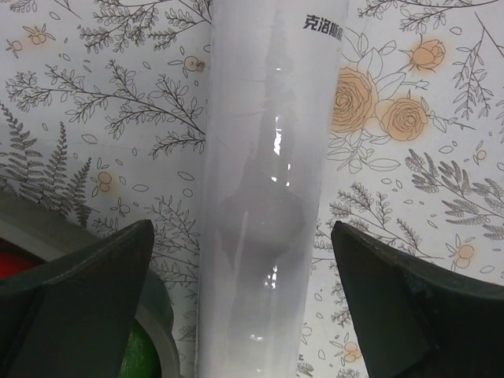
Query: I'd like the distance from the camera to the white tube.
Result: Along the camera's viewing axis, the white tube is 5.1 in out.
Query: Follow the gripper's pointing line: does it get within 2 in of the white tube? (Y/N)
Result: N
